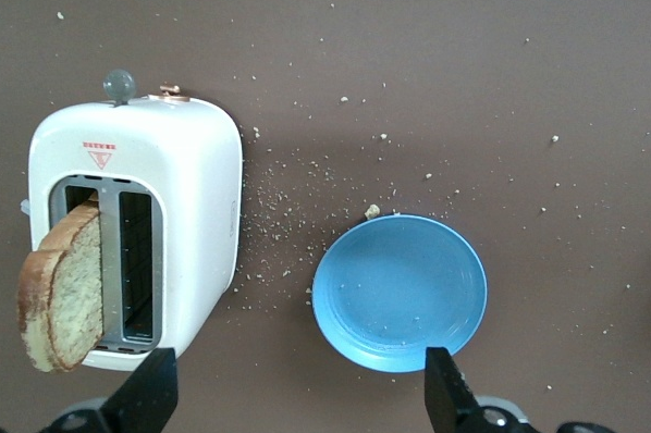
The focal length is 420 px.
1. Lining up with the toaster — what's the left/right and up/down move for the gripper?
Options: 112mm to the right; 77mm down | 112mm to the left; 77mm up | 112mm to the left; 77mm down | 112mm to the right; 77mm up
112mm to the left; 77mm up
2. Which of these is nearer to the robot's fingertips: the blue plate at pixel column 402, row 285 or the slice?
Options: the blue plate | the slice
the slice
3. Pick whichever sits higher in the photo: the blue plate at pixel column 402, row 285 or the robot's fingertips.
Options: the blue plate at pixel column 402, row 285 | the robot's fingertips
the blue plate at pixel column 402, row 285
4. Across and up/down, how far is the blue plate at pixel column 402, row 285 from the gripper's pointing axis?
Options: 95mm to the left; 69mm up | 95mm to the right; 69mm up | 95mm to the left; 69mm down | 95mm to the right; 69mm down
95mm to the right; 69mm down
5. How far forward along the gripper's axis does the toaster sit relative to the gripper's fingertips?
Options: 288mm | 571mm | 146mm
146mm
